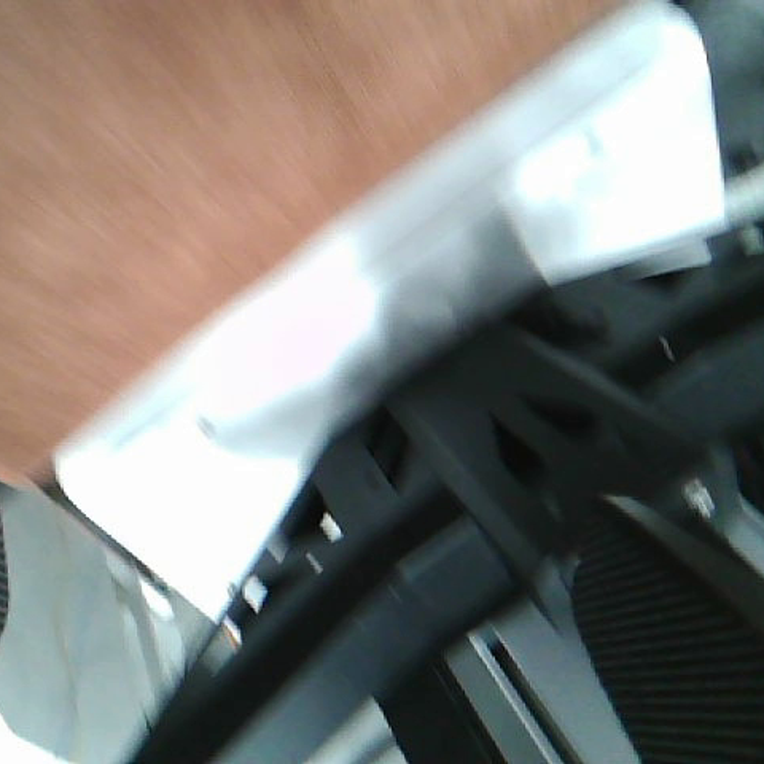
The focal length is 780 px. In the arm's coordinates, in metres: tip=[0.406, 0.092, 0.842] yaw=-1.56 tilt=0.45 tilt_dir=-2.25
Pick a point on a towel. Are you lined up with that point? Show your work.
Towel: at (105, 190)
Spot straight below the gripper: (149, 239)
Error right in the picture ≈ -0.009 m
Error up in the picture ≈ 0.015 m
Picture right, in the arm's axes = (cos(yaw), sin(yaw)) = (cos(-1.56), sin(-1.56)) = (0.011, -1.000)
Picture up, in the arm's axes = (-sin(yaw), cos(yaw)) = (1.000, 0.011)
Move = error right * picture right + error up * picture up = -0.009 * (0.011, -1.000) + 0.015 * (1.000, 0.011) = (0.015, 0.009) m
New position = tip + move = (0.406, 0.092) + (0.015, 0.009) = (0.421, 0.101) m
Length of the move = sqrt(0.015^2 + 0.009^2) = 0.017 m
Lined up (within 0.02 m)? 0.017 < 0.02, so yes
